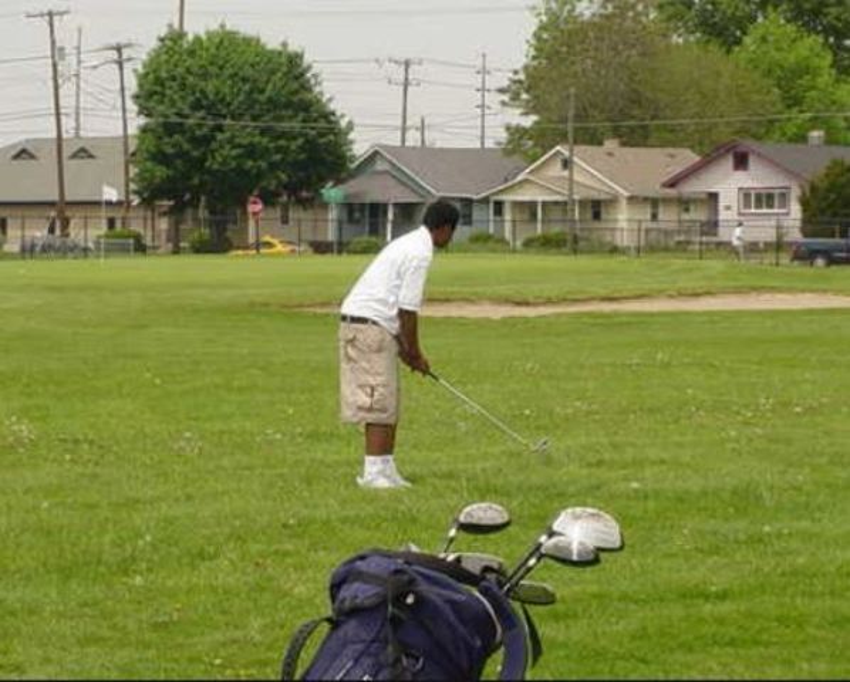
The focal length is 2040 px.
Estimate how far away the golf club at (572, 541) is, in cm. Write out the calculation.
Edge pixels: (508, 576), (623, 546)
Real span ≈ 31.3 cm
Apparent span = √((623 - 508)² + (576 - 546)²) = 119 px
Depth = focal length · real span / apparent span = 2040 · 31.3 / 119 = 536.6 cm
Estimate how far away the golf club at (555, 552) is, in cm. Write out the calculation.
Edge pixels: (502, 589), (600, 554)
Real span ≈ 26.7 cm
Apparent span = √((600 - 502)² + (589 - 554)²) = 104 px
Depth = focal length · real span / apparent span = 2040 · 26.7 / 104 = 523.7 cm
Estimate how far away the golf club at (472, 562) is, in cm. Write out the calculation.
Edge pixels: (447, 560), (503, 560)
Real span ≈ 15.1 cm
Apparent span = 503 - 447 = 56 px
Depth = focal length · real span / apparent span = 2040 · 15.1 / 56 = 550.1 cm
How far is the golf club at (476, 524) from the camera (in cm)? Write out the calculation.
Edge pixels: (441, 550), (510, 520)
Real span ≈ 21.3 cm
Apparent span = √((510 - 441)² + (550 - 520)²) = 75 px
Depth = focal length · real span / apparent span = 2040 · 21.3 / 75 = 579.4 cm
